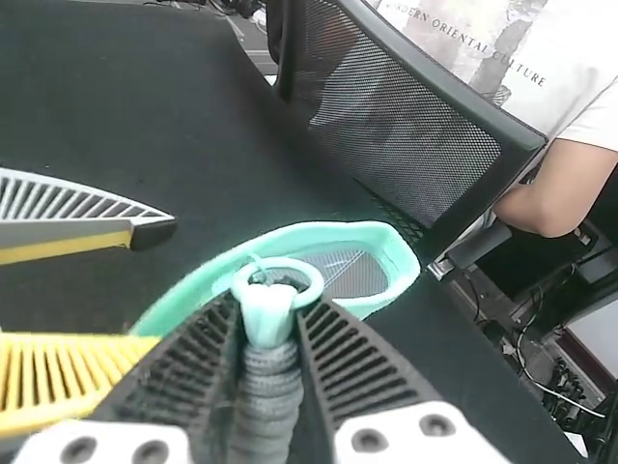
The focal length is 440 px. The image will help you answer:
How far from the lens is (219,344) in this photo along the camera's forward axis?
0.102m

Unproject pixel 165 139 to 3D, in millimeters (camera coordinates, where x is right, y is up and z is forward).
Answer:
(-155, 97, 497)

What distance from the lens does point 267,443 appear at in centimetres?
11.3

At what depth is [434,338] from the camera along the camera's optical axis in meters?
0.466

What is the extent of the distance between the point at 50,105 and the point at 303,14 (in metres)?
0.393

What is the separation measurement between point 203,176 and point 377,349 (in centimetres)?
41.3

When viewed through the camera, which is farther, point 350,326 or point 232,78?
point 232,78

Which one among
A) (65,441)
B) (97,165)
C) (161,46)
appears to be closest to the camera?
(65,441)

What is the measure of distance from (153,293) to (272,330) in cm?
29.0

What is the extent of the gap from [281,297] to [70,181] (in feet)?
1.215

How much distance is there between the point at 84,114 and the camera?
0.472 m

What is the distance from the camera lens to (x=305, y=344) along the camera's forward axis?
101 mm

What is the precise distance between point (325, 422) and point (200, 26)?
2.327 ft

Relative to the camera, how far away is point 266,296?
0.116 metres

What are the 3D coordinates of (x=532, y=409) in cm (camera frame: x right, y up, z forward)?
(24.0, -19.2, 46.0)

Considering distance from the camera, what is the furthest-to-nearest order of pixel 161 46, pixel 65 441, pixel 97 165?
pixel 161 46, pixel 97 165, pixel 65 441

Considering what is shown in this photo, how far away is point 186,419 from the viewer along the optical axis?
0.265 ft

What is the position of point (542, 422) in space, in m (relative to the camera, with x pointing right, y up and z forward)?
(0.247, -0.204, 0.454)

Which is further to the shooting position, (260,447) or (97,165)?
(97,165)

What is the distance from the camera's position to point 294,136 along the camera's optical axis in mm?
595

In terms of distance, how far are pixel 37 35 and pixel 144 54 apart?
0.401 ft

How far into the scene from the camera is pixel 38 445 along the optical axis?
0.070 meters

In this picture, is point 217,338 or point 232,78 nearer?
point 217,338
